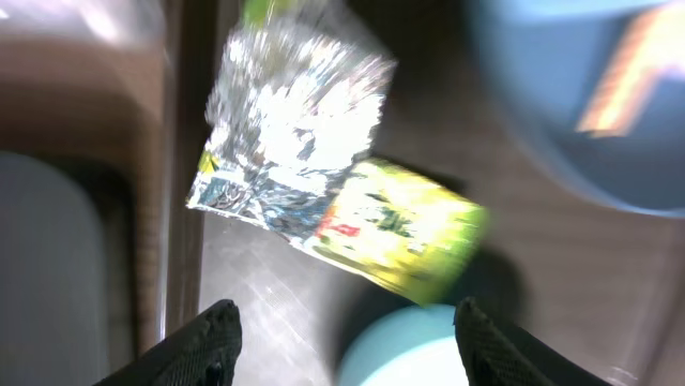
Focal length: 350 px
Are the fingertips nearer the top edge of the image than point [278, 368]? yes
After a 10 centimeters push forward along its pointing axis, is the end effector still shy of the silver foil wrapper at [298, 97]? no
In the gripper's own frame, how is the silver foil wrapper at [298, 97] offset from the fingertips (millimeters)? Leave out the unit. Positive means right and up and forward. -17, 47, 64
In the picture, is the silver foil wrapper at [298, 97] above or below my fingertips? above
